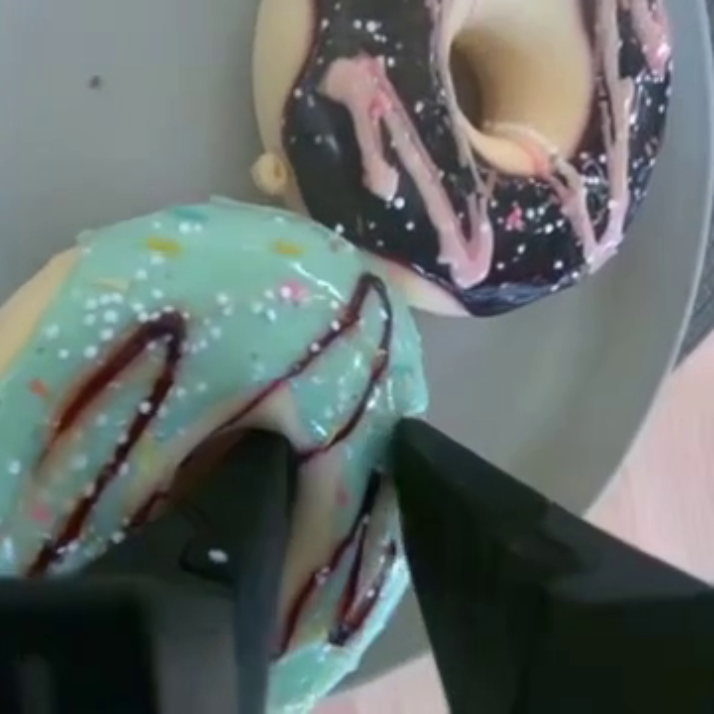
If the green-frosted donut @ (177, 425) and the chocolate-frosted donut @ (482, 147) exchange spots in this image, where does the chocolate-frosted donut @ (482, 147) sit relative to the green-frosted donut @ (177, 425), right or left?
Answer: left
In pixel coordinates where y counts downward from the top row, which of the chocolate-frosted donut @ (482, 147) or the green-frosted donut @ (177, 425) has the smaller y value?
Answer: the chocolate-frosted donut
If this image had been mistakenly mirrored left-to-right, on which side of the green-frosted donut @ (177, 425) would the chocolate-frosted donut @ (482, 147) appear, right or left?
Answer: left
